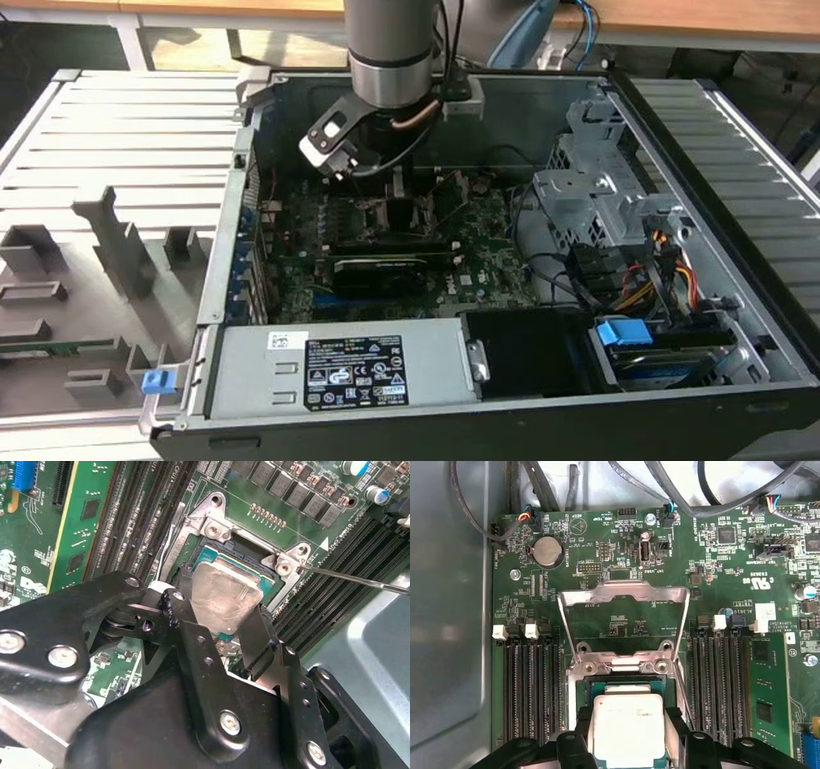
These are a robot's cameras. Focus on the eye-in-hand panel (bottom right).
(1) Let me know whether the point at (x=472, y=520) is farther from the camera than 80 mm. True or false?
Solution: true
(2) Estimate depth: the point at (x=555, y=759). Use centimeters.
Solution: around 9.9 cm
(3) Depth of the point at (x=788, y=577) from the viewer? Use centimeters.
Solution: around 16.9 cm
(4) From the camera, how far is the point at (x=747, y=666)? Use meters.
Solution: around 0.159 m
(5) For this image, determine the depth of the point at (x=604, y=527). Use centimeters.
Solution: around 17.6 cm
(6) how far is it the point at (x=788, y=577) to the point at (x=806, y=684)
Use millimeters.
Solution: around 71 mm
